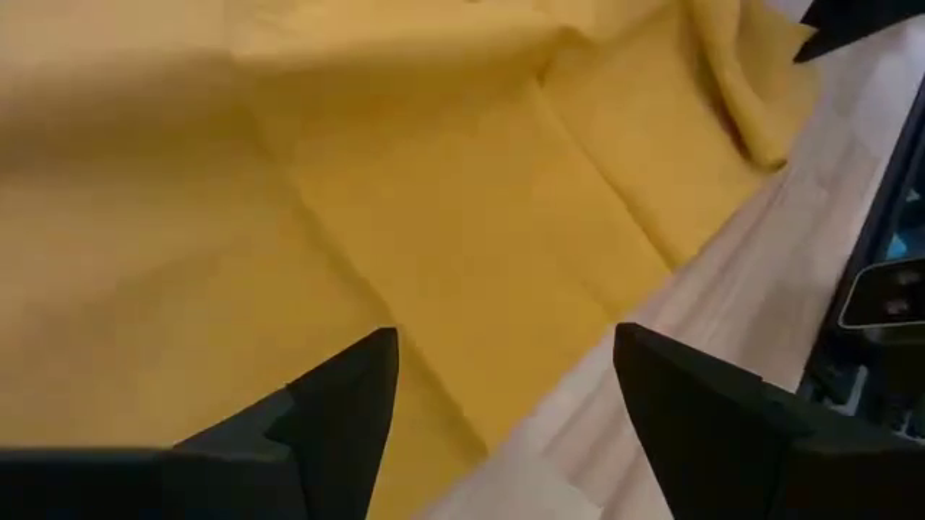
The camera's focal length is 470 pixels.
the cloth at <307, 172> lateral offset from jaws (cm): left 6.7
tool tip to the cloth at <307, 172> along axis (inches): 2.8
